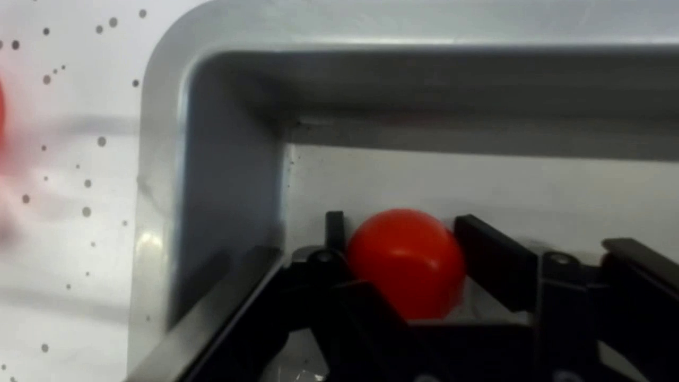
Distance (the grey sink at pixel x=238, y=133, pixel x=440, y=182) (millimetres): 80
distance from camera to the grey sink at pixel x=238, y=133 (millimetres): 144
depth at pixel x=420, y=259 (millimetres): 138
